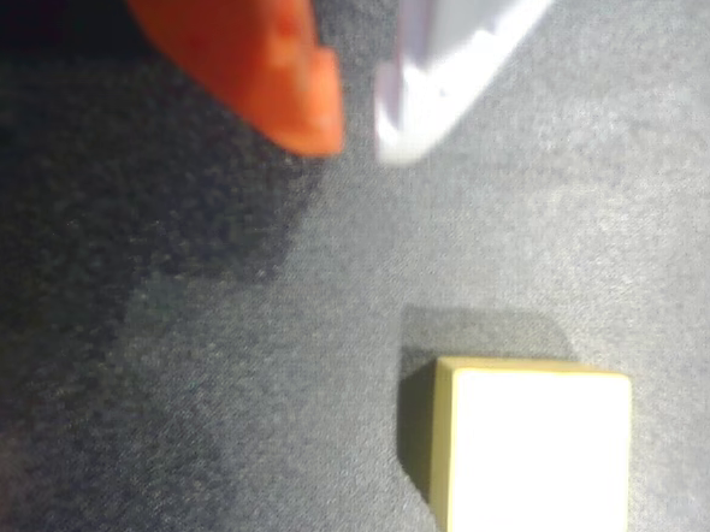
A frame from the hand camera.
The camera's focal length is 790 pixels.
camera-to-spot at pixel 108,443 distance: 121 mm
lens-to-spot at pixel 100,219 distance: 122 mm
range to the spot at pixel 644,255: 128 mm
lens-to-spot at pixel 296,284 distance: 124 mm
